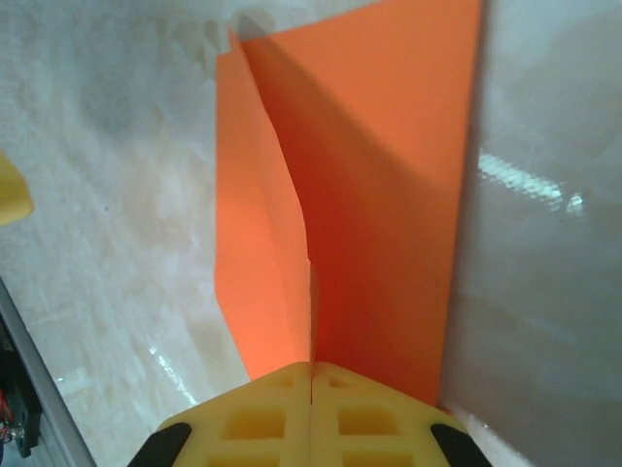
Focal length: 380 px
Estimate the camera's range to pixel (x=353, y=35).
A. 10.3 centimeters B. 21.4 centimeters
A
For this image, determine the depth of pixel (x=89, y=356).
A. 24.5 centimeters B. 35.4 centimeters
A
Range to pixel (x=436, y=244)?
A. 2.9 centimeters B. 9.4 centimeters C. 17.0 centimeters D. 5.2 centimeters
B
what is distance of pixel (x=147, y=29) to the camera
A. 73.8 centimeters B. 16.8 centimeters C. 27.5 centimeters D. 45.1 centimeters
B
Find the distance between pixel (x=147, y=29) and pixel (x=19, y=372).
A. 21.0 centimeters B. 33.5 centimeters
B
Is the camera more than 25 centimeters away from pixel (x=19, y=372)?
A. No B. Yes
B
